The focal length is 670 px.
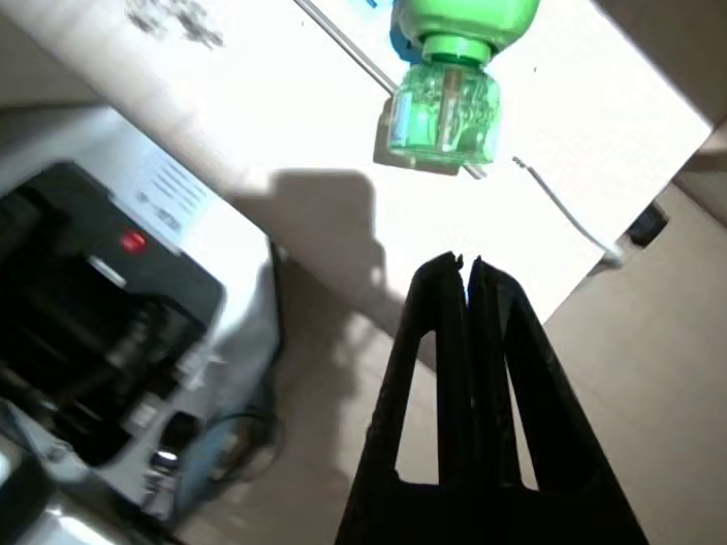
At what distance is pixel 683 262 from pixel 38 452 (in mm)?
1169

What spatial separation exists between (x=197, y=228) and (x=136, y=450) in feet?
1.035

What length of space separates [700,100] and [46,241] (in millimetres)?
808

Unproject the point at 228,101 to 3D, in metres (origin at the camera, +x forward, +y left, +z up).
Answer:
(0.355, 0.070, 0.088)

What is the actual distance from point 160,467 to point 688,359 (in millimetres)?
986

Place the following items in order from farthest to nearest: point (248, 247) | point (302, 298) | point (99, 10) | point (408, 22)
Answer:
point (302, 298)
point (248, 247)
point (99, 10)
point (408, 22)

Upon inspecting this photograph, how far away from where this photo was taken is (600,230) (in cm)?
37.5

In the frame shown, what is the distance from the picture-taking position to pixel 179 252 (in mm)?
899

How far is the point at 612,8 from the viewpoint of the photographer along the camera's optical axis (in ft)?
1.182

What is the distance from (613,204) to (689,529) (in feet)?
4.029

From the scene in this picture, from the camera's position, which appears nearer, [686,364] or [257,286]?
[257,286]

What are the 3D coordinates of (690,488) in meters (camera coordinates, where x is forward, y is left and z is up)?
(1.307, -0.669, -0.444)

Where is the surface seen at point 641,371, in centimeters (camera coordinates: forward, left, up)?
(127.1, -54.5, -19.3)

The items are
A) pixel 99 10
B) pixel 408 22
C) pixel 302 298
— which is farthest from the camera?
pixel 302 298

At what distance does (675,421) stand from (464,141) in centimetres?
122.0

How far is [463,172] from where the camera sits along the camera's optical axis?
36.7 cm

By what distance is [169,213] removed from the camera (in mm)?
893

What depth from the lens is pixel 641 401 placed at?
1.279 meters

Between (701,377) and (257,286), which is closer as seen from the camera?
(257,286)

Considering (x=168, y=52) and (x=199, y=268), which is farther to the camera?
(x=199, y=268)

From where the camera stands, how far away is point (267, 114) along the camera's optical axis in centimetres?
35.7

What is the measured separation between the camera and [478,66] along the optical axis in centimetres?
27.7

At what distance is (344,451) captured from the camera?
1245 millimetres
